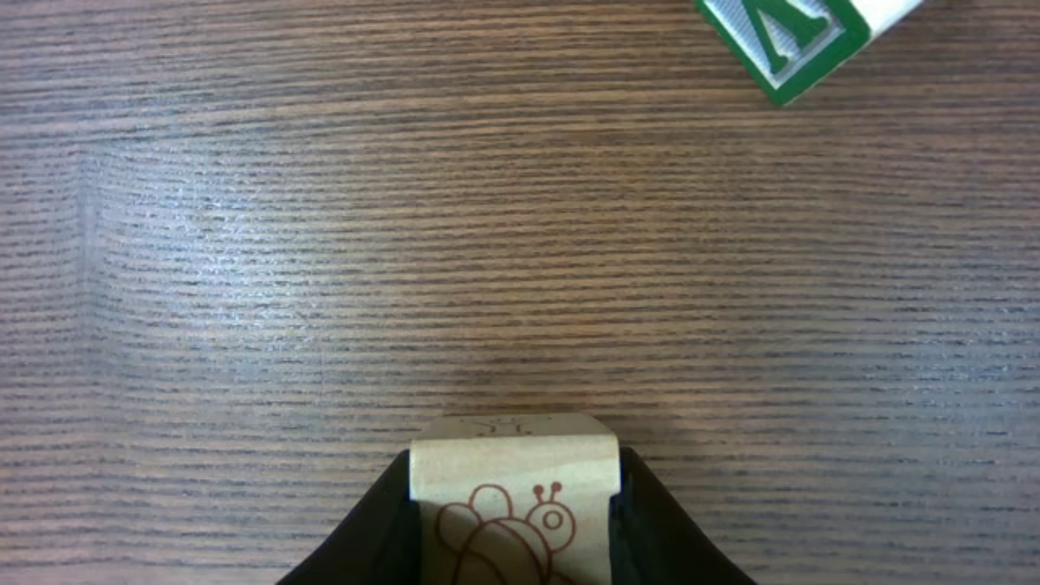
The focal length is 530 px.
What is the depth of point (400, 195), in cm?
10.8
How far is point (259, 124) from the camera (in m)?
0.109
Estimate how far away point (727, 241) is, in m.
0.107
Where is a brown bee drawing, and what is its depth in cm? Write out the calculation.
Pixel: (504, 545)
Edge pixels: (437, 533), (574, 533)
Span in the image = 574 - 437 = 137 px
Physical span ≈ 2.0 cm
Depth = focal length × physical span / span in the image = 530 × 2.0 / 137 = 7.7 cm
